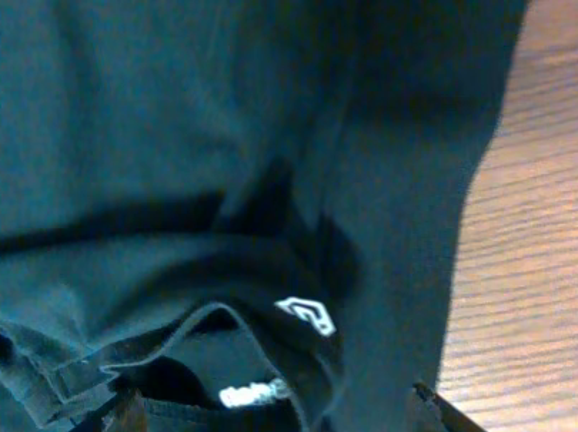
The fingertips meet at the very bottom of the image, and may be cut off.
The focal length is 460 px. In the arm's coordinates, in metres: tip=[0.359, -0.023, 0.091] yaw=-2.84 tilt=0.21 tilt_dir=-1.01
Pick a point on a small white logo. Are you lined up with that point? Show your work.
Small white logo: at (306, 308)
Going straight down, the gripper lands at: (281, 324)
Gap right in the picture ≈ 0.008 m
Gap up in the picture ≈ 0.005 m
Picture right, in the arm's axes = (cos(yaw), sin(yaw)) = (cos(-2.84), sin(-2.84)) = (-0.955, -0.297)
Picture up, in the arm's axes = (-sin(yaw), cos(yaw)) = (0.297, -0.955)
Move = gap right * picture right + gap up * picture up = 0.008 * (-0.955, -0.297) + 0.005 * (0.297, -0.955) = (-0.006, -0.007) m
Target = tip + move = (0.359, -0.023) + (-0.006, -0.007) = (0.353, -0.030) m
Length of the move = sqrt((-0.006)^2 + (-0.007)^2) = 0.009 m
Lined up (within 0.02 m)? 0.009 < 0.02, so yes
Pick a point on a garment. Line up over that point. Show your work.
Garment: at (90, 151)
Going straight down, the gripper lands at: (281, 324)
Gap right in the picture ≈ -0.076 m
Gap up in the picture ≈ 0.054 m
Picture right, in the arm's axes = (cos(yaw), sin(yaw)) = (cos(-2.84), sin(-2.84)) = (-0.955, -0.297)
Picture up, in the arm's axes = (-sin(yaw), cos(yaw)) = (0.297, -0.955)
Move = gap right * picture right + gap up * picture up = -0.076 * (-0.955, -0.297) + 0.054 * (0.297, -0.955) = (0.089, -0.029) m
Target = tip + move = (0.359, -0.023) + (0.089, -0.029) = (0.448, -0.052) m
Length of the move = sqrt(0.089^2 + (-0.029)^2) = 0.094 m
Lined up before the move (within 0.02 m)? 0.094 >= 0.02, so no
